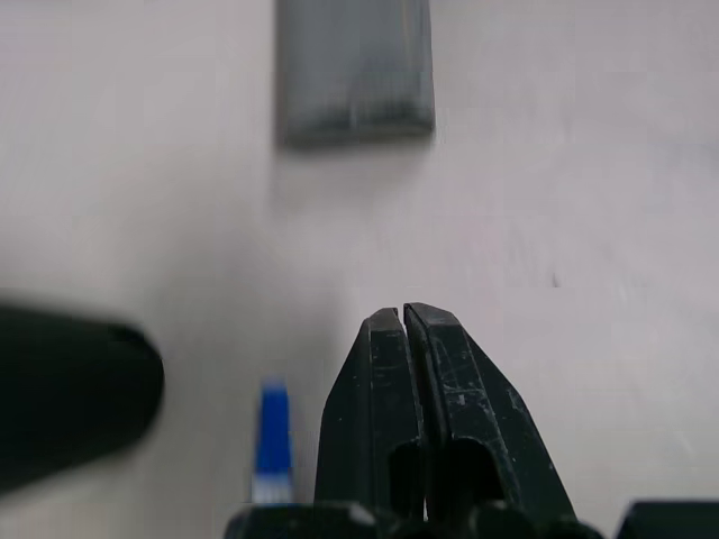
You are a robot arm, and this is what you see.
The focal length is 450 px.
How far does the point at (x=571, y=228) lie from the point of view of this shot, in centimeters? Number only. 15.7
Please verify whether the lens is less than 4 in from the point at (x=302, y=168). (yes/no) no
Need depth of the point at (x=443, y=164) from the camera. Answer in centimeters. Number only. 16.5
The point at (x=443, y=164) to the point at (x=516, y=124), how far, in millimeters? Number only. 31
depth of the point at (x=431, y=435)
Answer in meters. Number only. 0.065
